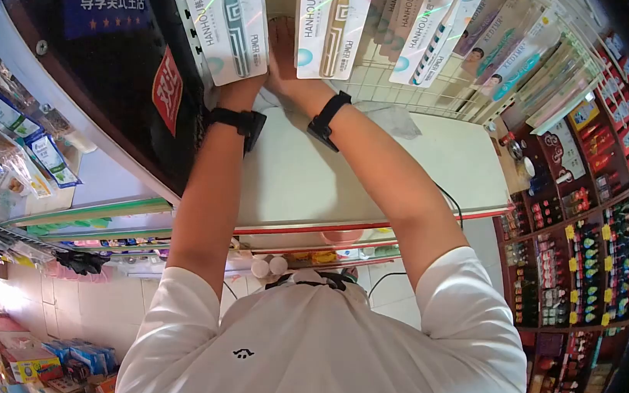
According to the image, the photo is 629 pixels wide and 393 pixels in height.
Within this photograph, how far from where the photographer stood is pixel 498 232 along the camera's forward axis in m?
1.698

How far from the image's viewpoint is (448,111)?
0.658 meters

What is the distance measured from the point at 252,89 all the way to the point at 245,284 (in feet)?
4.498

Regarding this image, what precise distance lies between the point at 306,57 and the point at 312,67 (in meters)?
0.016

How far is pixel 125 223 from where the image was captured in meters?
0.525

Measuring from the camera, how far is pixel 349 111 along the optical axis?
311 millimetres

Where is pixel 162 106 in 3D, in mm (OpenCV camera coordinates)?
(-206, -126, 259)

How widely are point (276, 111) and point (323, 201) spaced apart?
23.9cm

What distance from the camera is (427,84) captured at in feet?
0.933

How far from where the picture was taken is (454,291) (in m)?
0.207

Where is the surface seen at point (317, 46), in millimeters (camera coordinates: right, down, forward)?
(7, -171, 232)

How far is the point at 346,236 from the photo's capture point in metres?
0.679

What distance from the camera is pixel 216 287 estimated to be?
0.888 feet

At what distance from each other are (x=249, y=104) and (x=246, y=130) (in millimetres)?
39

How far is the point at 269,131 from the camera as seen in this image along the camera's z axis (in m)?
0.495

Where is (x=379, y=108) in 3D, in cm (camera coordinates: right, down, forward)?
(16.3, -21.8, 54.3)
